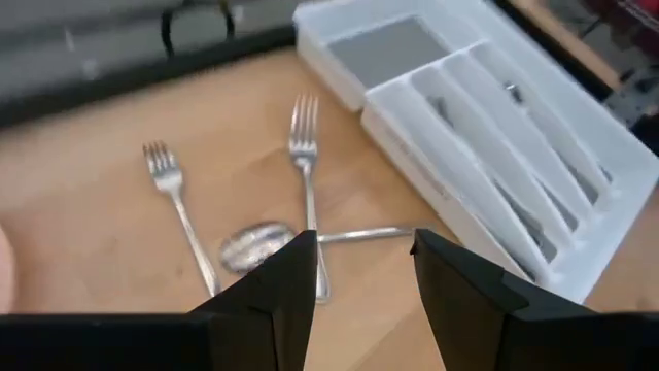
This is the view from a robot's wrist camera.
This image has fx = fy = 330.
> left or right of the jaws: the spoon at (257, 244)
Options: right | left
left
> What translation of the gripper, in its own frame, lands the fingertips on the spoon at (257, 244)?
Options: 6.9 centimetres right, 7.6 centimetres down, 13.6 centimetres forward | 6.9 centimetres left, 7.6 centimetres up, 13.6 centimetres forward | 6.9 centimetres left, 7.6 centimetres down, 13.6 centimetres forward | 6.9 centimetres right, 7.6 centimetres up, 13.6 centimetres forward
6.9 centimetres left, 7.6 centimetres down, 13.6 centimetres forward
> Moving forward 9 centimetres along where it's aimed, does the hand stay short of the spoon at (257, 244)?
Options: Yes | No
Yes
